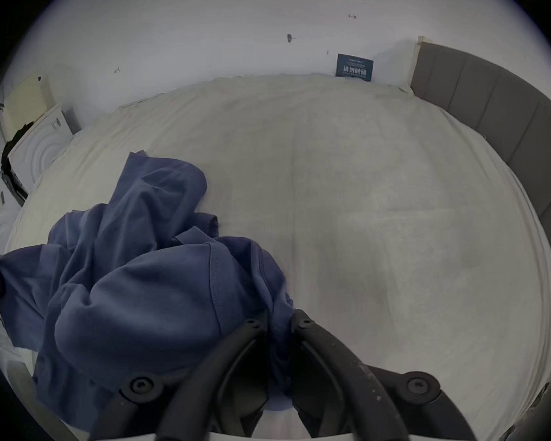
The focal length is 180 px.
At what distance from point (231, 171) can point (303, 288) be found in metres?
0.138

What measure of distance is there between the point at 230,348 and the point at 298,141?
0.223 metres

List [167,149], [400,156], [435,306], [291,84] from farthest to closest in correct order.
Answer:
[291,84] → [167,149] → [400,156] → [435,306]

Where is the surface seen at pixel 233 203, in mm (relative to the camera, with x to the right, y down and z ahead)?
(-38, -16, 165)

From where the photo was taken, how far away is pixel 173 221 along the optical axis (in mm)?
140

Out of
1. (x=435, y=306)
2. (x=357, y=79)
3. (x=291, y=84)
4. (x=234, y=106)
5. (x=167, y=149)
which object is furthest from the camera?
(x=357, y=79)

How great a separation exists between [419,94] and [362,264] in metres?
0.863

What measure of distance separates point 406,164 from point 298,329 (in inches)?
9.06

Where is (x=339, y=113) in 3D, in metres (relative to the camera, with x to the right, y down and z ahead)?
(0.108, -0.187, 0.274)

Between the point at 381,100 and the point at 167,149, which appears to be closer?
the point at 167,149

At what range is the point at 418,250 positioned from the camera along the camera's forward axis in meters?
0.127

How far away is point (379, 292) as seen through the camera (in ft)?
0.368

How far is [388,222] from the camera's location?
14.4 cm

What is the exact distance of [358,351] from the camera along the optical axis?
9.1cm

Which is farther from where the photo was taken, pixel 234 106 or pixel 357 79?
pixel 357 79

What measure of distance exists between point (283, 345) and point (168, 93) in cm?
94.7

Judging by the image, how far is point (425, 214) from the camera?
0.480ft

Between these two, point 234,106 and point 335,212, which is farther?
point 234,106

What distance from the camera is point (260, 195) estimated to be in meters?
0.168

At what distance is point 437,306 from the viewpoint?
97 millimetres

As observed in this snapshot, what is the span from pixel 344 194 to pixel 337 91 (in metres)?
0.392

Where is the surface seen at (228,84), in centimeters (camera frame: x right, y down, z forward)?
(-16.5, -46.2, 50.7)

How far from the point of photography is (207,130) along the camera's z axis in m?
0.253
